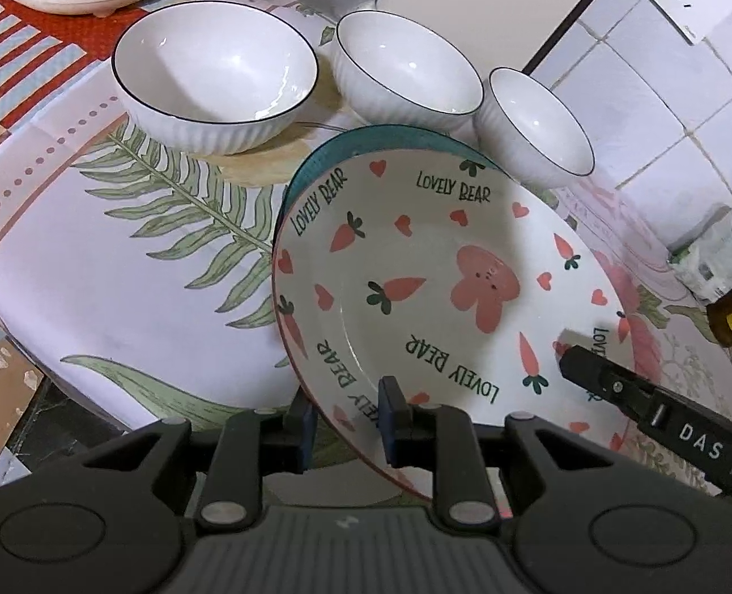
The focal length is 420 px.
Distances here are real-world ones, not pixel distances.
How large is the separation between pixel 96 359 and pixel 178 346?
0.043 meters

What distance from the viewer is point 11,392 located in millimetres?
700

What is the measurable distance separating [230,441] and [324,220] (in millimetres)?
133

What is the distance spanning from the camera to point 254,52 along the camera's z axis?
23.4 cm

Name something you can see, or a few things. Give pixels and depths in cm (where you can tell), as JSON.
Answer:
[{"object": "packet", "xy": [720, 259]}, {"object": "white plate", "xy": [454, 293], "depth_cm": 21.8}, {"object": "teal plate", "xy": [318, 169], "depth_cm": 20.0}]

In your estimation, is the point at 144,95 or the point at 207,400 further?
the point at 144,95

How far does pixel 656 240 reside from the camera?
0.465 metres

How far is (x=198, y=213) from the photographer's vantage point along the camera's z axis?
22.1 cm

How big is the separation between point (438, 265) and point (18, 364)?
3.281 ft

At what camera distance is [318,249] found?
190 millimetres

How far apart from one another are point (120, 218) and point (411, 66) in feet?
0.814

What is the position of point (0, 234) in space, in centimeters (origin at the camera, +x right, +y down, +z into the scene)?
(-19.9, -3.4, 16.5)

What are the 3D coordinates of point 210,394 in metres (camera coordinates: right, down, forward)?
(-0.074, 0.047, 0.190)

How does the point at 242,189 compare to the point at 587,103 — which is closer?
the point at 242,189

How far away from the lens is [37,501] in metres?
0.050

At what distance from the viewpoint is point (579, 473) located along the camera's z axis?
67mm

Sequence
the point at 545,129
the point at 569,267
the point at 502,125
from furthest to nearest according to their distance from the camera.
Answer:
1. the point at 545,129
2. the point at 502,125
3. the point at 569,267

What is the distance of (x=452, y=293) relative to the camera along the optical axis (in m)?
0.218
